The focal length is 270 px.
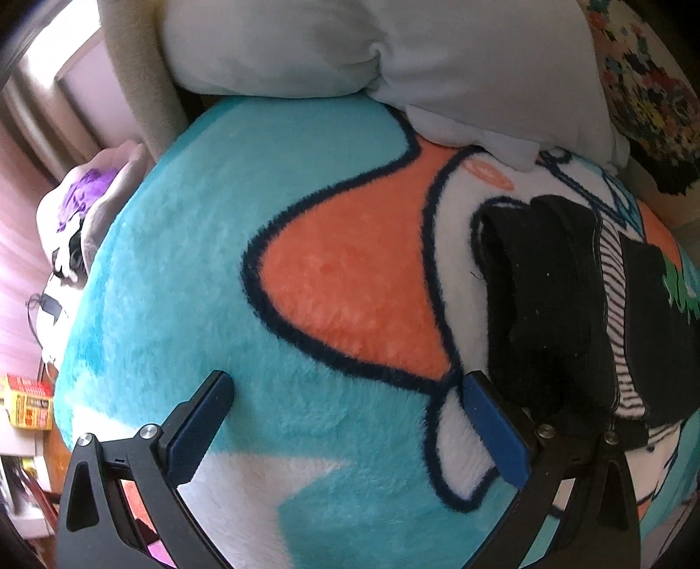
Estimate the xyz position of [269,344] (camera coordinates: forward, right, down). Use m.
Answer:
(0.103, -0.032, 0.020)

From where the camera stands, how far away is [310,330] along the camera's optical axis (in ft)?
0.345

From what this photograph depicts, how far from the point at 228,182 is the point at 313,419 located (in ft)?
0.423

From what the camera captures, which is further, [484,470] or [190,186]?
[190,186]

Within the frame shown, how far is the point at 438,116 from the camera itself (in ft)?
0.463

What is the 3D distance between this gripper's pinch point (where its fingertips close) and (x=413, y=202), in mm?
88

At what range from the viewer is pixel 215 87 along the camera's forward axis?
0.472ft

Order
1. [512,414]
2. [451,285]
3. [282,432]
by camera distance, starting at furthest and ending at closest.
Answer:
1. [451,285]
2. [282,432]
3. [512,414]

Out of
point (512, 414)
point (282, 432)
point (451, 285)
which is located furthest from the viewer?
point (451, 285)

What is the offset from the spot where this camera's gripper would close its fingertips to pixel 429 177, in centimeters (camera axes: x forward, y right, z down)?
(0.8, 4.6, -10.1)

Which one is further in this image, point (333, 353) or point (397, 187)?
point (397, 187)

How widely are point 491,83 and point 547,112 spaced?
0.051 metres

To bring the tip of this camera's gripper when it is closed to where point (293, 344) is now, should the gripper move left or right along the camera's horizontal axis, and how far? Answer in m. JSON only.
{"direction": "left", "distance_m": 0.022}

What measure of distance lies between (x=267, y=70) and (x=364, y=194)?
0.116 meters

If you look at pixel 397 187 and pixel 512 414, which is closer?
pixel 512 414

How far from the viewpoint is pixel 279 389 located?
0.098 m

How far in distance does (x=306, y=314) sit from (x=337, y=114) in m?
0.143

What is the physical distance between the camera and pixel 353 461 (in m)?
0.089

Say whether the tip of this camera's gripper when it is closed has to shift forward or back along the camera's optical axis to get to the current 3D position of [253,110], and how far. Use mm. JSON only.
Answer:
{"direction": "forward", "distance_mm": 29}

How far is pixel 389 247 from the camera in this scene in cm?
12.0

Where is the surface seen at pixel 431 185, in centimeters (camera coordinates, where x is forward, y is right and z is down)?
(13.6, 4.5, -6.0)

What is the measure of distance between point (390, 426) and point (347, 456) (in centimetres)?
2.0

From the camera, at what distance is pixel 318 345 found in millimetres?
103

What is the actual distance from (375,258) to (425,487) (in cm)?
10.1

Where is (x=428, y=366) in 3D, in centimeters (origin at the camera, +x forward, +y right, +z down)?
(10.1, 3.1, 2.9)

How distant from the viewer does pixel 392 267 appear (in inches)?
4.58

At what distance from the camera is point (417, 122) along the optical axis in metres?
0.147
